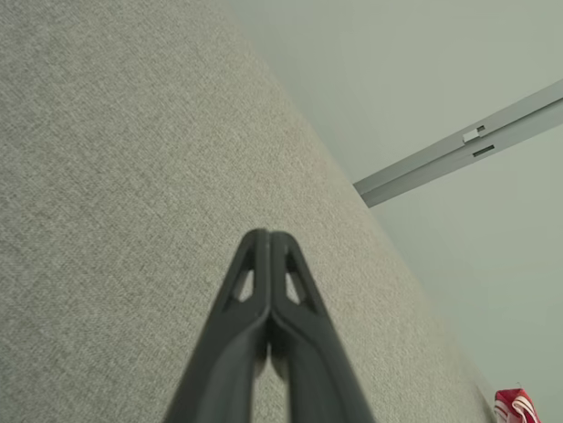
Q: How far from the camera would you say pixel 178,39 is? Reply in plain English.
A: Its depth is about 0.297m.
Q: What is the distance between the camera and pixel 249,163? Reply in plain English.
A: About 0.302m.
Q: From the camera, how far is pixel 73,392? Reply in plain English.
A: Close to 0.151m.
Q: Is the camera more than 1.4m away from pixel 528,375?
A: No
